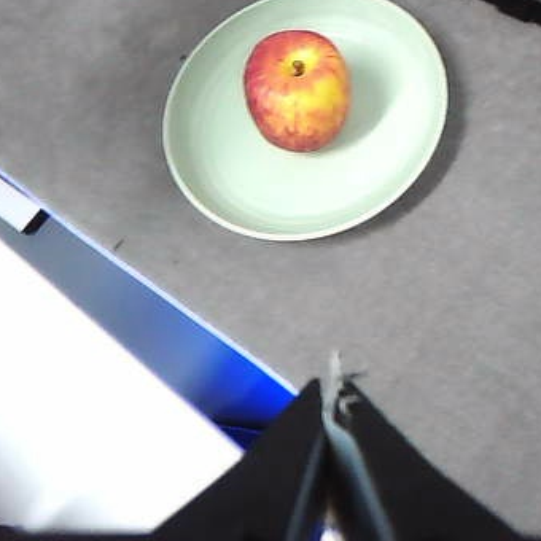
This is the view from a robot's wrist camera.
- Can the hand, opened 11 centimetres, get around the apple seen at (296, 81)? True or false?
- true
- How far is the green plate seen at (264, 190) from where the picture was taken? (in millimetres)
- ~495 millimetres
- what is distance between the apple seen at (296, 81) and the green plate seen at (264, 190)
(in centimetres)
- ~8.3 centimetres
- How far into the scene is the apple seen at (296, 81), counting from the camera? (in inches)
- ~17.5 inches
